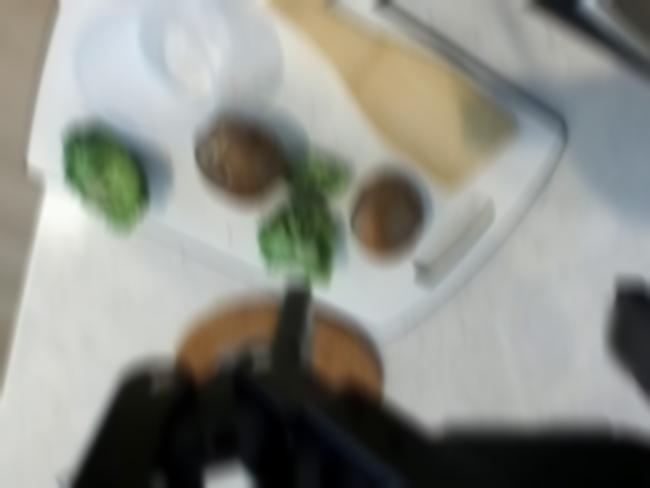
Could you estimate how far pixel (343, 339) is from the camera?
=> approx. 45.6 cm
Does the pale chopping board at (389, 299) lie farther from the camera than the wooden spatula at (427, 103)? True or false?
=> true
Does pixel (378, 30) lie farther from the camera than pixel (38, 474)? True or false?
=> false
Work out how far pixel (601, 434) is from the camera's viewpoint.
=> approx. 9.3 cm
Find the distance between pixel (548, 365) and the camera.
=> approx. 47.4 cm
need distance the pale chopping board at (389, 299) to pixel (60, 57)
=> approx. 27.4 cm
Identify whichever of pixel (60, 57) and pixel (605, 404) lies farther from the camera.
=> pixel (605, 404)
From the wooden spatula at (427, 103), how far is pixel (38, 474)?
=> approx. 56.8 cm
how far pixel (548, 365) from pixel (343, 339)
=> approx. 18.3 cm
